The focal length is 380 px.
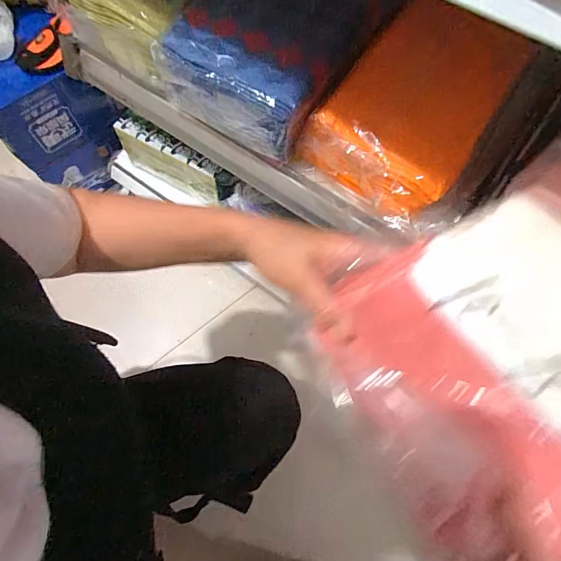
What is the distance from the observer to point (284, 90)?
0.388m

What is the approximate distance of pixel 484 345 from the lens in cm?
22.0

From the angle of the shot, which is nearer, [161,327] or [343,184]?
[343,184]

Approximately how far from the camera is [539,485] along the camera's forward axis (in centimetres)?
22.3

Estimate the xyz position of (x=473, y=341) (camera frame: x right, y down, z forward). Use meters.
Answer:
(0.106, 0.032, 0.221)

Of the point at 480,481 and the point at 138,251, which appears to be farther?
the point at 138,251

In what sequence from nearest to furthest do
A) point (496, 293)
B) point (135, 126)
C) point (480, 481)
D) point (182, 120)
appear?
1. point (496, 293)
2. point (480, 481)
3. point (182, 120)
4. point (135, 126)

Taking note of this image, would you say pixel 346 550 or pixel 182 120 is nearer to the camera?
pixel 182 120

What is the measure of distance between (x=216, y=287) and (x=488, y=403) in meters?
0.686

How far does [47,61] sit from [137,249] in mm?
542

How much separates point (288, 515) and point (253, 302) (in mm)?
414

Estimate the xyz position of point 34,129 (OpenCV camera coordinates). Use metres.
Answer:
(-0.467, -0.287, 0.685)

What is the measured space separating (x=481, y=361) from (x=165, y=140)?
0.612 m

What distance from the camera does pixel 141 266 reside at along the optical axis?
0.366m

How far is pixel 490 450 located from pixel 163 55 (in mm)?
470

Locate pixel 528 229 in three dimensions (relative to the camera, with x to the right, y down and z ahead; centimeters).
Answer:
(14.4, -3.1, 23.1)

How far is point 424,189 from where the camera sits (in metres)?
0.409

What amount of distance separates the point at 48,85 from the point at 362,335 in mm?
734

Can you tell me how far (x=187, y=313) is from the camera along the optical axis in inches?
33.20

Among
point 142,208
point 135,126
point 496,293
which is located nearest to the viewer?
point 496,293

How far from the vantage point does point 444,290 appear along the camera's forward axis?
22.7 centimetres

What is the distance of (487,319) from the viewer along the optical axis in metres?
0.218

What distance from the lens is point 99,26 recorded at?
472 millimetres
